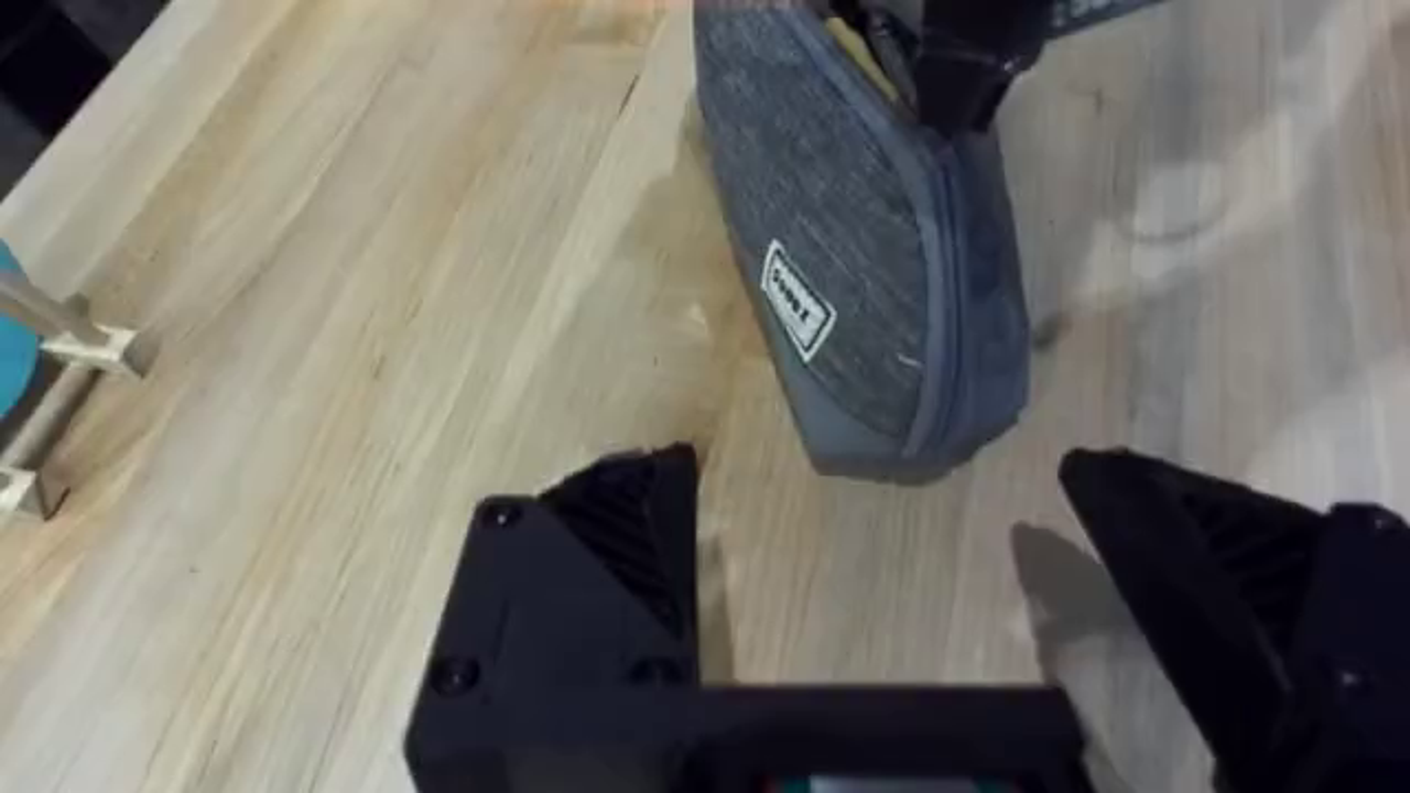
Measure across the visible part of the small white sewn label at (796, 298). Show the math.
Actual size ≈ 3.5 cm
Edges: (768, 247), (823, 345)
Apparent size = √((823 - 768)² + (345 - 247)²) = 112 px
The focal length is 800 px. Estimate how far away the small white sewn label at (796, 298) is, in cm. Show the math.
Distance from the camera = focal length · actual size / apparent size = 800 · 3.5 / 112 = 25.0 cm
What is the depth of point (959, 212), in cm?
20.3
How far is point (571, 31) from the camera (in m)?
0.417
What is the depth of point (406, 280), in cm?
35.4
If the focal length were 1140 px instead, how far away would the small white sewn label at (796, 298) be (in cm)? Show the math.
Distance from the camera = focal length · actual size / apparent size = 1140 · 3.5 / 112 = 35.6 cm
